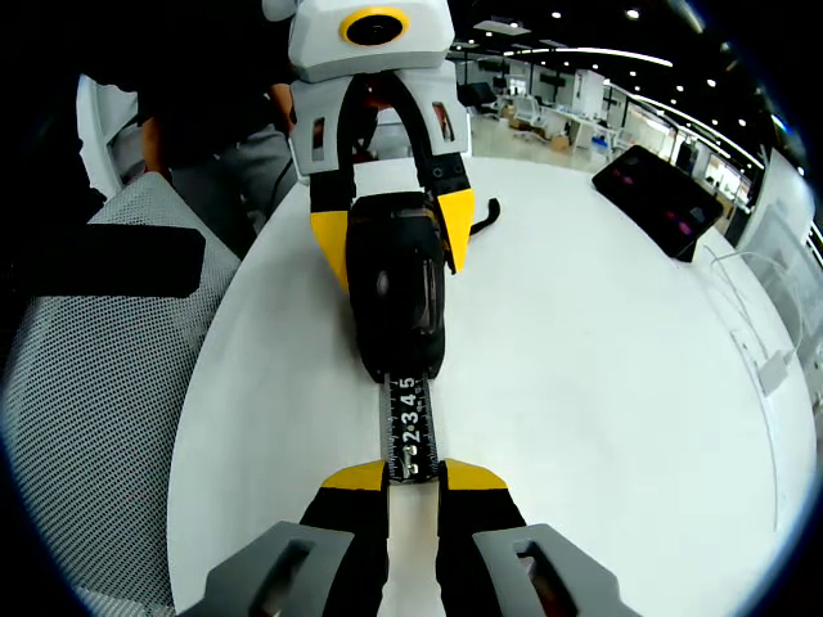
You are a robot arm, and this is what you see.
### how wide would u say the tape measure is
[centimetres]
2.2 cm

